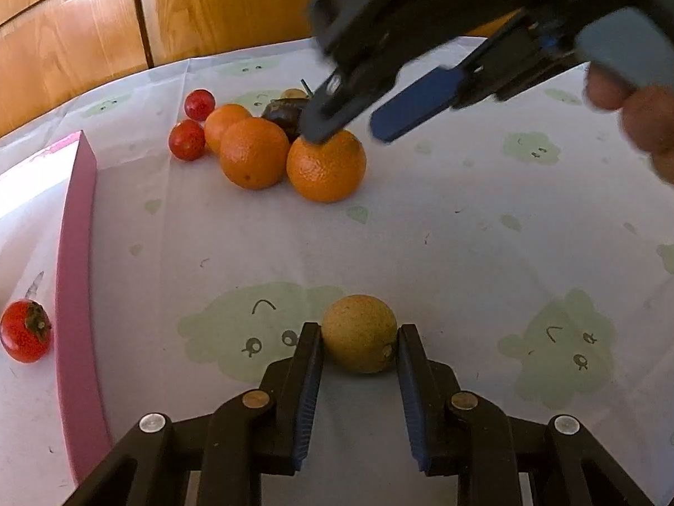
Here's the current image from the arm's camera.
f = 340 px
<question>To grasp the small tan round fruit at (358, 325), what opening width is needed? Use cm.</question>
<answer>2.4cm</answer>
<question>What is the depth value of the red tomato at (187, 136)? Use cm.</question>
<answer>19.3cm</answer>
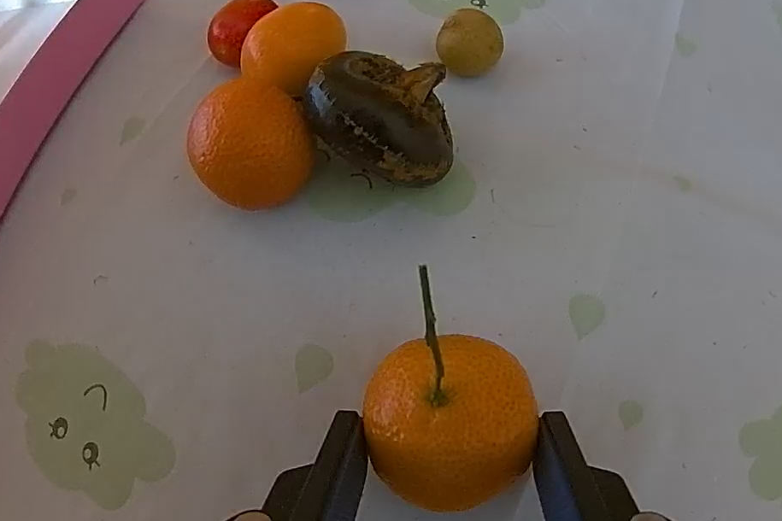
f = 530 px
<question>What is the depth value of the dark fruit at (376, 111)? Use cm.</question>
<answer>12.8cm</answer>
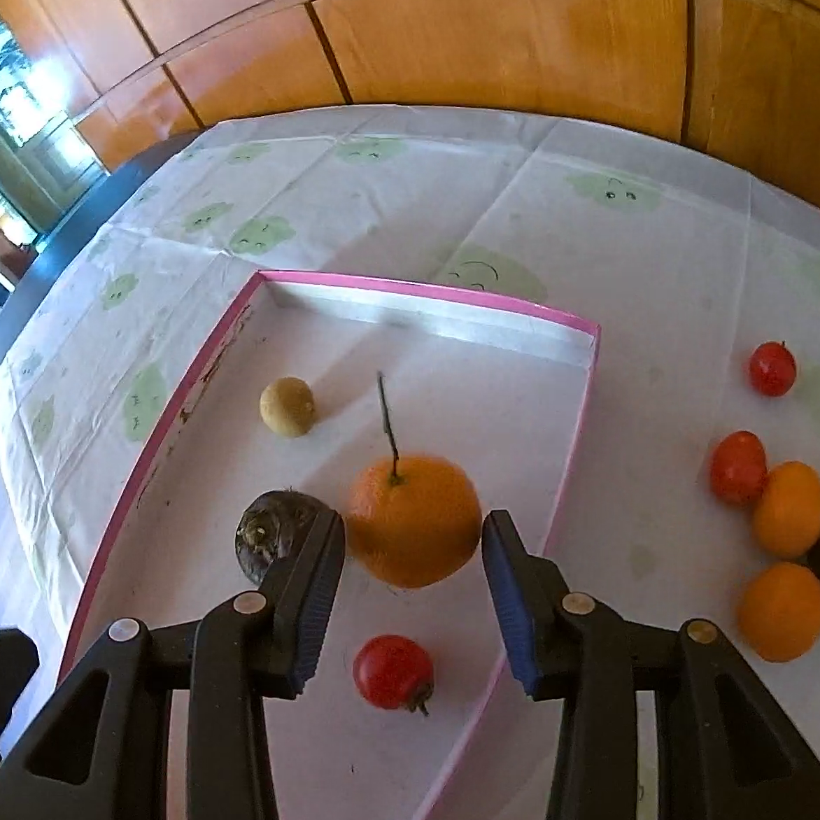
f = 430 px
<question>What is the depth value of the small tan fruit at (286, 399)? Use cm.</question>
<answer>18.5cm</answer>
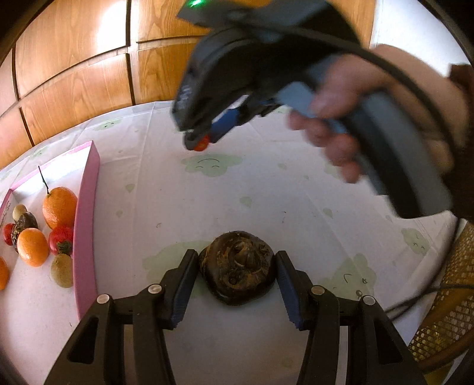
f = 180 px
<question>What is the depth value of the dark brown fruit at (237, 266)? Use cm.</question>
<answer>9.9cm</answer>
